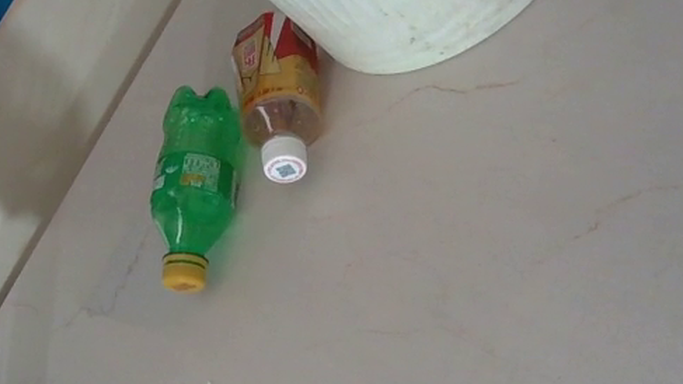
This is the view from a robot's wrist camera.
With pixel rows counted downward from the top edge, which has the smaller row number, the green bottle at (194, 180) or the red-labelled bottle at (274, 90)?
the red-labelled bottle
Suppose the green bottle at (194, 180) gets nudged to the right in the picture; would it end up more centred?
yes
